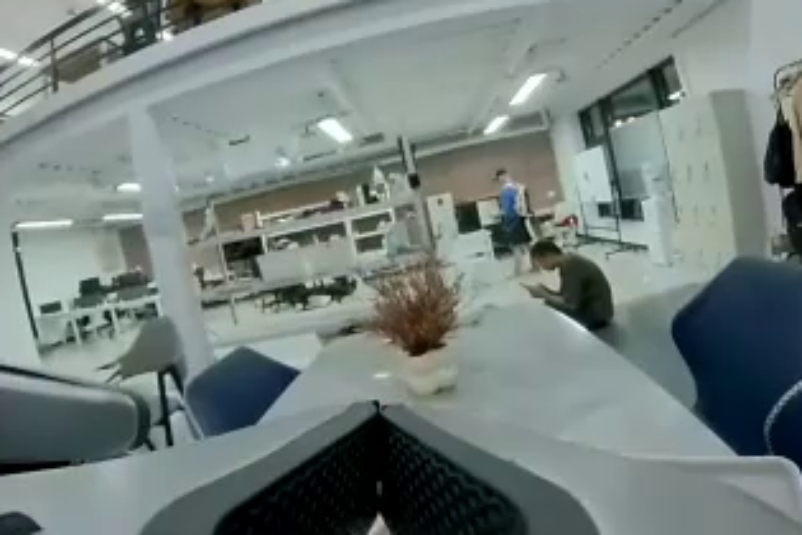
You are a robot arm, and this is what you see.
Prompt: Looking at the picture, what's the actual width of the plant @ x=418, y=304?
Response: ~14.2 centimeters

